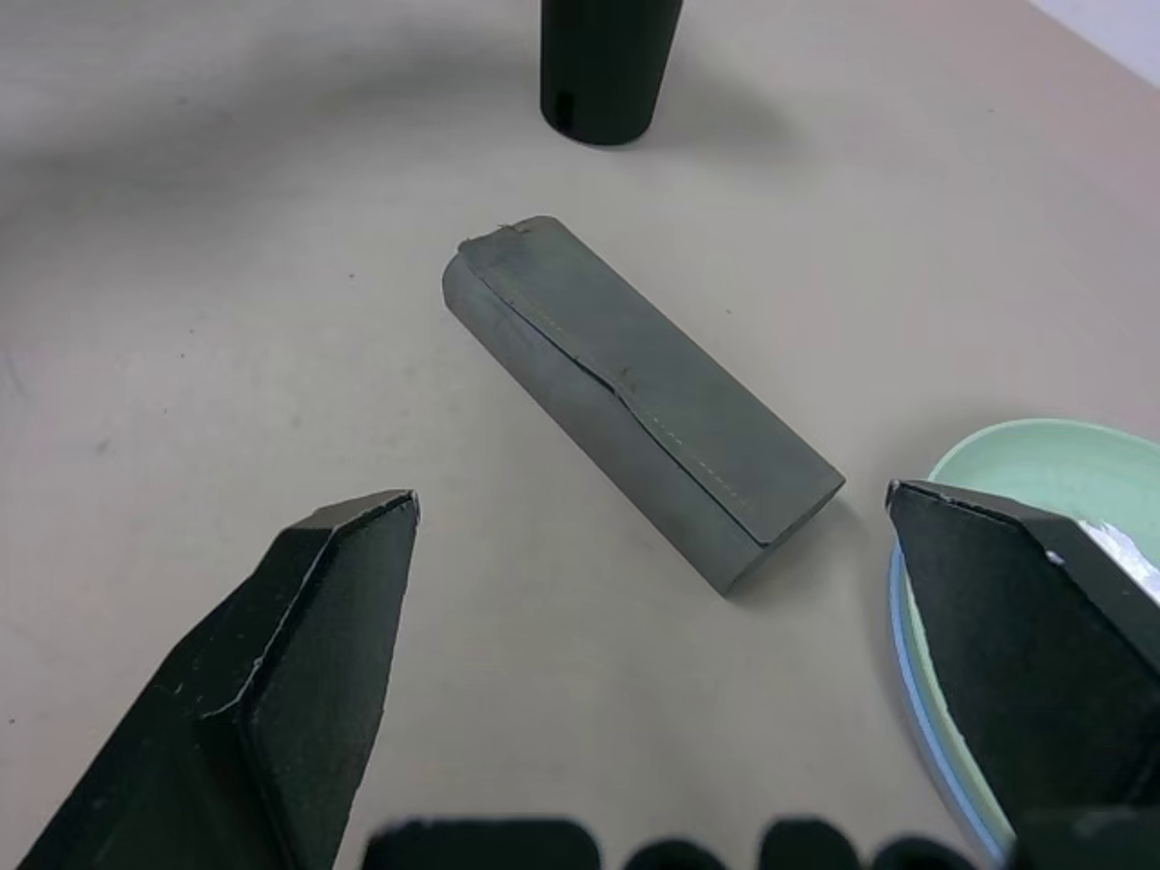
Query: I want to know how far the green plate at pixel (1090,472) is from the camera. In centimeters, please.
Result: 26.5 cm
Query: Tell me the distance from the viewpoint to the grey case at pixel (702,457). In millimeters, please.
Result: 217 mm
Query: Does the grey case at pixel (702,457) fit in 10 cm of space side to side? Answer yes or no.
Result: yes
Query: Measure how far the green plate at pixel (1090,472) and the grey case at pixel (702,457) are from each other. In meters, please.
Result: 0.163 m
